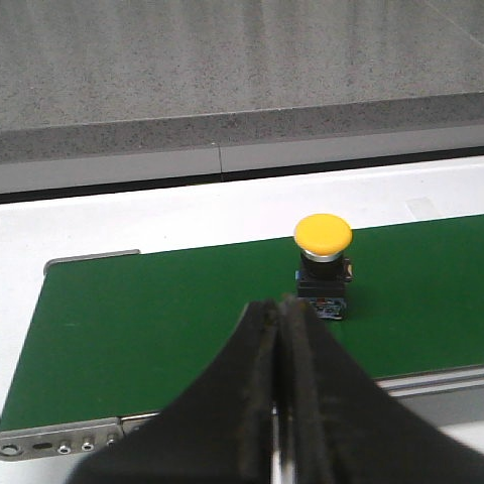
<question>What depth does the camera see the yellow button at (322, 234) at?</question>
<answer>About 32.6 centimeters.</answer>
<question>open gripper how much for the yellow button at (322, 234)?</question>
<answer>Probably around 3.7 centimeters.</answer>
